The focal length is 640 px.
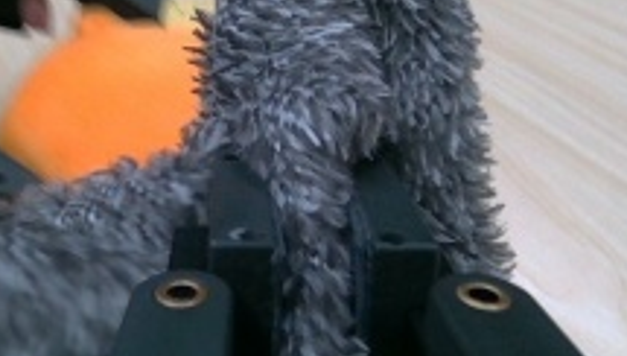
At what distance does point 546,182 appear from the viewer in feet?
0.833

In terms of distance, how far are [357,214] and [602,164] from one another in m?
0.205

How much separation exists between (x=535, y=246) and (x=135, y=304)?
0.191 meters

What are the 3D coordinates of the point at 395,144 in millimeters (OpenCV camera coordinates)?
(12, -5, 95)

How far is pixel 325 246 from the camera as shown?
0.083m

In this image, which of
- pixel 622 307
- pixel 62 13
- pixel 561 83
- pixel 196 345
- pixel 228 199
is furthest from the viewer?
pixel 62 13

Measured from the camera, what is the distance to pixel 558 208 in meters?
0.244

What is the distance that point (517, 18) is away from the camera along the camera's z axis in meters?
0.337

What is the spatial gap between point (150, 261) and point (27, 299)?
0.056 feet

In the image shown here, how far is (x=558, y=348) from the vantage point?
65mm

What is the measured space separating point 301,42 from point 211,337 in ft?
0.145

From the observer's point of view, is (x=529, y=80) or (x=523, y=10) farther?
(x=523, y=10)

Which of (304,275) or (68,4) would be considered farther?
(68,4)

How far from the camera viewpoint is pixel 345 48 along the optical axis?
0.293ft

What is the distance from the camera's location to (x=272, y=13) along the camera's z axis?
8.8cm

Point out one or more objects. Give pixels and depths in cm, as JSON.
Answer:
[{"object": "toy", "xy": [103, 94], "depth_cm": 13.5}, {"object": "cloth", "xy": [345, 89], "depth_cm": 8.8}]

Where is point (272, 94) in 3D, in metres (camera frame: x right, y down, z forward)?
(-0.006, -0.012, 0.088)

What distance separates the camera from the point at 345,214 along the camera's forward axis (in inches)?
3.33
